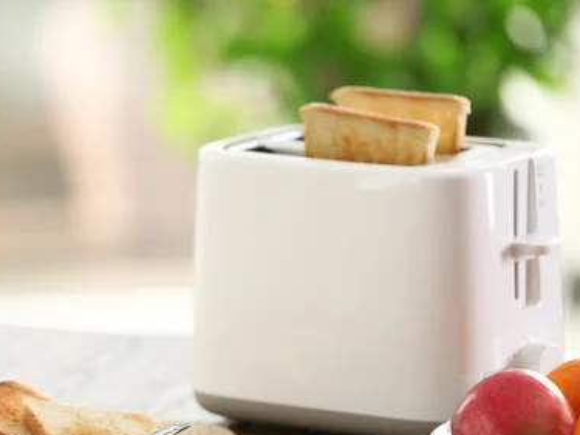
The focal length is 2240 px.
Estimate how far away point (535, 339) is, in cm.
165.5
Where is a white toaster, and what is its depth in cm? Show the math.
Position in the image: (370, 280)
Edges: (197, 302), (559, 259)
Apparent span = sqrt((559 - 197)^2 + (302 - 259)^2) = 365 px
Actual span: about 26.0 cm
Depth = focal length * actual span / apparent span = 2240 * 26.0 / 365 = 159.6 cm
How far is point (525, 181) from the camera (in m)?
1.624
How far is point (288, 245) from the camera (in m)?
1.613
